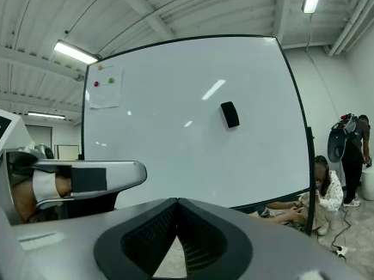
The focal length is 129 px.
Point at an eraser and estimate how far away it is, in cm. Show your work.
Pixel: (230, 115)
Edge pixels: (226, 102), (235, 127)
Apparent size = sqrt((235 - 226)^2 + (127 - 102)^2) = 27 px
Physical size: about 10.3 cm
Distance from the camera = focal length * physical size / apparent size = 129 * 10.3 / 27 = 49.2 cm
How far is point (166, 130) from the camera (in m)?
0.52
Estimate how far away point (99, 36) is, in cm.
124.8
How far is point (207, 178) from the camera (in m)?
0.50
